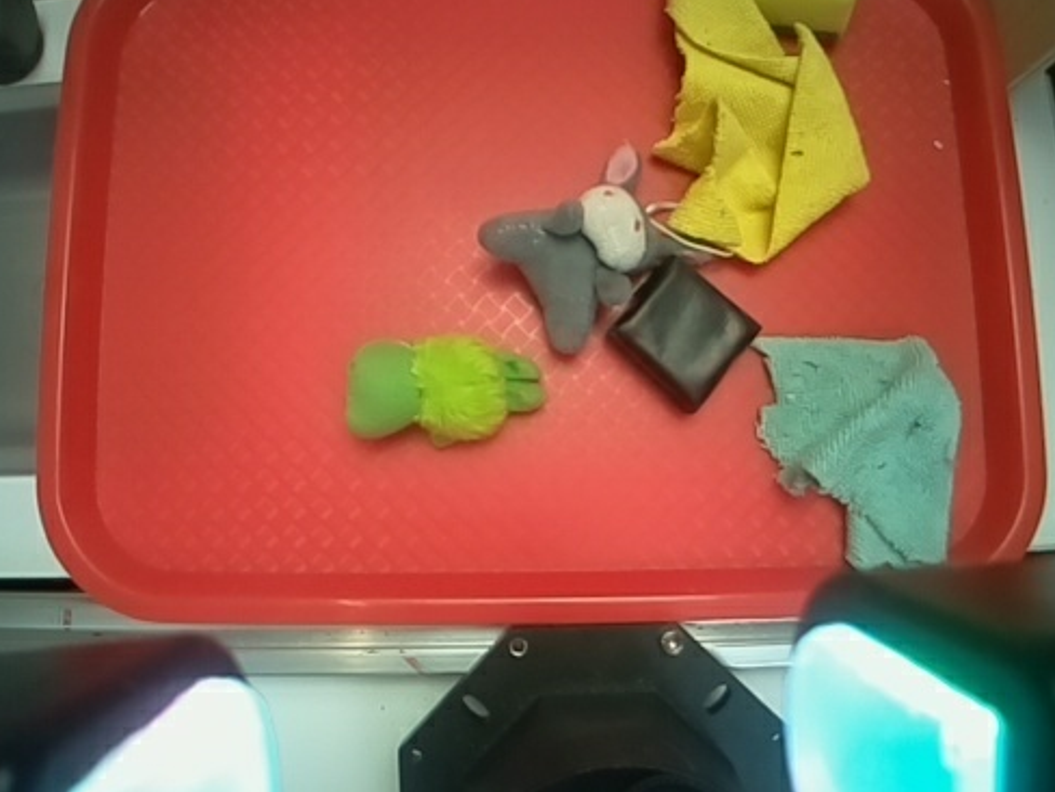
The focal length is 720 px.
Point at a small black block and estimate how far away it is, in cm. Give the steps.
Pixel: (684, 332)
Edges: (638, 292), (725, 370)
Size in pixels = √((725 - 638)² + (370 - 292)²) = 117 px
Real size ≈ 4.6 cm
Depth = focal length · real size / size in pixels = 720 · 4.6 / 117 = 28.3 cm
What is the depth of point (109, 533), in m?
0.296
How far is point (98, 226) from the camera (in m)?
0.304
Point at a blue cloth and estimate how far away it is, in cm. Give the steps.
Pixel: (865, 436)
Edges: (770, 453), (956, 453)
Size in pixels = 956 - 770 = 186 px
Real size ≈ 7.6 cm
Depth = focal length · real size / size in pixels = 720 · 7.6 / 186 = 29.4 cm
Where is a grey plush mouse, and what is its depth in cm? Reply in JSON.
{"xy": [576, 254], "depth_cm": 27.5}
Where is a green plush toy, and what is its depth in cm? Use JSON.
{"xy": [437, 390], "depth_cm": 27.4}
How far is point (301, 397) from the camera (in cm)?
30.1
